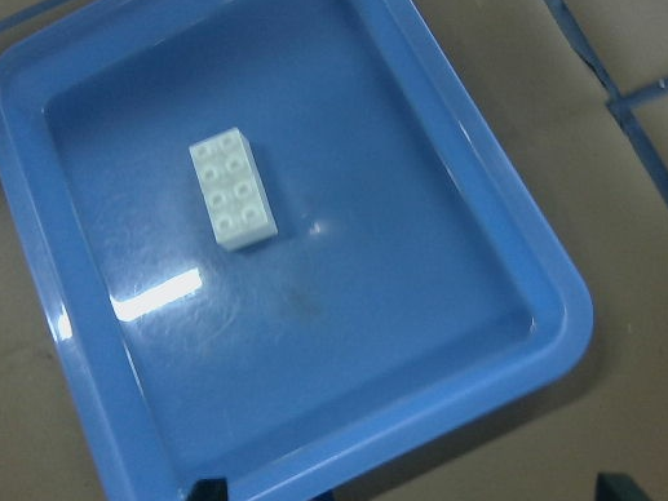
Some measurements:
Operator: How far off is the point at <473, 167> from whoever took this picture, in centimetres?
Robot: It's 32 centimetres away.
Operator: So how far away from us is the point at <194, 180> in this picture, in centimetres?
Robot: 38 centimetres from the camera.
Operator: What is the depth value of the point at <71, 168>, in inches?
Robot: 16 inches, roughly.
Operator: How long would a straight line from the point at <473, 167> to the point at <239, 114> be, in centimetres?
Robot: Roughly 16 centimetres in a straight line.
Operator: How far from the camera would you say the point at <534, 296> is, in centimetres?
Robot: Close to 31 centimetres.
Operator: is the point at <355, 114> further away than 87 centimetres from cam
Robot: Nope.
